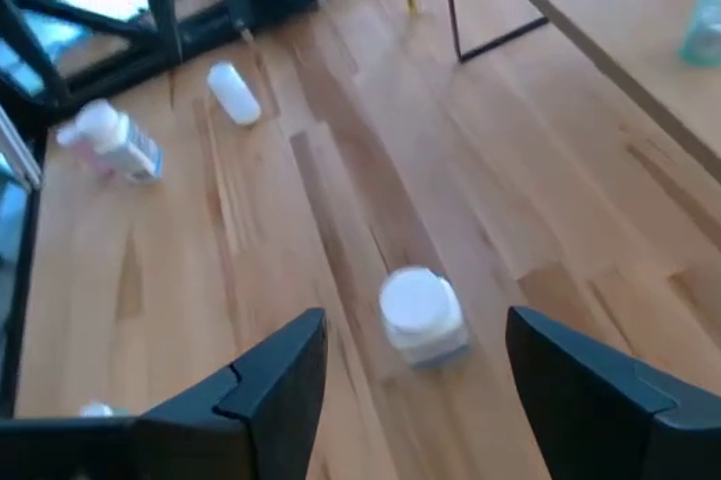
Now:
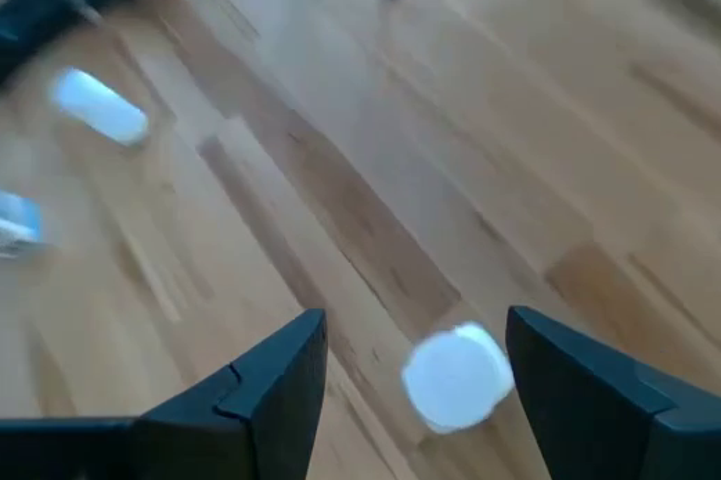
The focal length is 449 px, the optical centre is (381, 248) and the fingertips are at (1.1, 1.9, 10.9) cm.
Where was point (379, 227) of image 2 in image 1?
[403, 218]
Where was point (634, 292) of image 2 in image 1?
[584, 308]
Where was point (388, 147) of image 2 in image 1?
[428, 165]
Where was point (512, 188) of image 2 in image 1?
[512, 212]
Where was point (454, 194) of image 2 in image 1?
[466, 208]
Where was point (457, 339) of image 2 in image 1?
[425, 273]
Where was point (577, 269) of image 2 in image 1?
[544, 280]
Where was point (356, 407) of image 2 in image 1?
[345, 343]
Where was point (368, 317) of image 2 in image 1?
[374, 279]
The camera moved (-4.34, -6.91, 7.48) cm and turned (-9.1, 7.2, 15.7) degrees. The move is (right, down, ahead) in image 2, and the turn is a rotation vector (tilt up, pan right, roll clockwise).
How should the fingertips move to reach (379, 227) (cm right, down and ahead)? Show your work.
In image 1: (403, 218)
Lens distortion: small
Corrected for the turn = (403, 218) rotated by (9.1, -7.2, -15.7) degrees = (328, 148)
Disparity in y = 148 - 227 = -79 px
Pixels from centre = 148 - 248 = -100 px
Depth = (focal length * move down - pixels from centre * move ahead) / disparity = (449 * (-6.91) - (-100) * 7.48) / (-79) = (-3102.59 - (-748)) / (-79) = -2354.59 / (-79) = 29.8 cm
Right of the camera = (x - centre x) * depth / focal length = (379 - 381) * 29.8 / 449 = -0.1 cm
Down from the camera = (y - centre y) * depth / focal length = (227 - 248) * 29.8 / 449 = -1.4 cm
Offset = (right, down, depth) - fingertips = (-0.1, -1.4, 29.8) - (1.1, 1.9, 10.9) = (-1.2, -3.3, 18.9) cm
Between the fingers? no
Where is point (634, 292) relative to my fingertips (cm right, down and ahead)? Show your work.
In image 1: (584, 308)
Lens distortion: small
Corrected for the turn = (584, 308) rotated by (9.1, -7.2, -15.7) degrees = (519, 189)
Disparity in x = 519 - 634 = -115 px
Pixels from centre = 519 - 381 = 138 px
Depth = (focal length * move right - pixels from centre * move ahead) / disparity = (449 * (-4.34) - 138 * 7.48) / (-115) = (-1948.66 - 1032.24) / (-115) = -2980.9 / (-115) = 25.9 cm
Right of the camera = (x - centre x) * depth / focal length = (634 - 381) * 25.9 / 449 = 14.6 cm
Down from the camera = (y - centre y) * depth / focal length = (292 - 248) * 25.9 / 449 = 2.5 cm
Offset = (right, down, depth) - fingertips = (14.6, 2.5, 25.9) - (1.1, 1.9, 10.9) = (13.5, 0.6, 15.0) cm
Between the fingers? no
